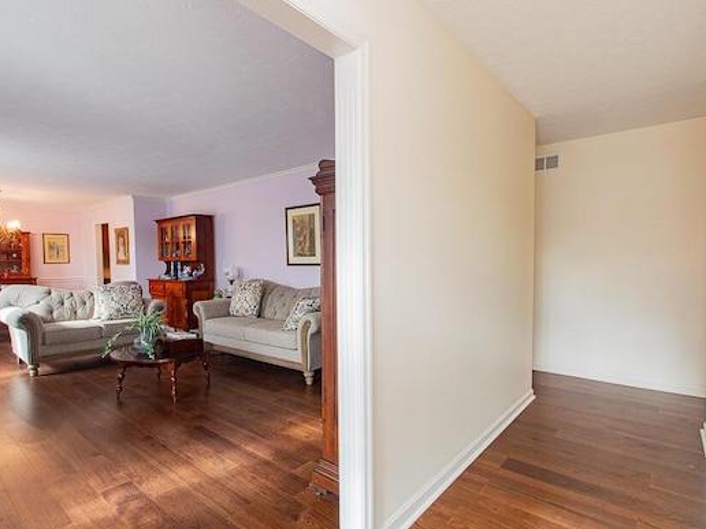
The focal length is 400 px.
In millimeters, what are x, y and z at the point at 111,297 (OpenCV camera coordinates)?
(-3182, 432, 5083)

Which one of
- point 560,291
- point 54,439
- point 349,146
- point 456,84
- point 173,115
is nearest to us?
point 349,146

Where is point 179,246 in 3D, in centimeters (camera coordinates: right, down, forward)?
(-302, -31, 680)

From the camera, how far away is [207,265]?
6.70m

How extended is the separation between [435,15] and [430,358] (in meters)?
1.74

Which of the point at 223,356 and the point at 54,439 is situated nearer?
the point at 54,439

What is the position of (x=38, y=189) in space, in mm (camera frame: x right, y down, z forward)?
(-5118, -1226, 6263)

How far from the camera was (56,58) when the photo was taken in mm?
2252

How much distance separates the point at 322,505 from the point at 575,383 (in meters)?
3.12

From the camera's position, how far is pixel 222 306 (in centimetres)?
546

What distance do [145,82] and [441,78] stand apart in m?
1.92

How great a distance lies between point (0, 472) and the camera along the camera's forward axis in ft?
7.53

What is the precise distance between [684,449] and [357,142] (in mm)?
3010

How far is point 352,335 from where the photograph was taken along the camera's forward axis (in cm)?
164

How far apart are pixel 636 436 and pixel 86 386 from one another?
485 cm

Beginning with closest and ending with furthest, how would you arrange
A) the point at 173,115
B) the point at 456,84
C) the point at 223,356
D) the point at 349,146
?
the point at 349,146, the point at 456,84, the point at 173,115, the point at 223,356

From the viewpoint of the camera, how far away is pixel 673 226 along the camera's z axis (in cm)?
378

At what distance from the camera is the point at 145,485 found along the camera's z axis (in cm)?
219

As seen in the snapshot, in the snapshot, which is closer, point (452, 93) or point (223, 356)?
point (452, 93)

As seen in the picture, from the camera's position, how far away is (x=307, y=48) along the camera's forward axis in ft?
7.46

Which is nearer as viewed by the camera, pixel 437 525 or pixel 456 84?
pixel 437 525

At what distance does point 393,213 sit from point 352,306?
1.53 ft

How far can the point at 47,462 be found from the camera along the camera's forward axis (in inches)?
95.3
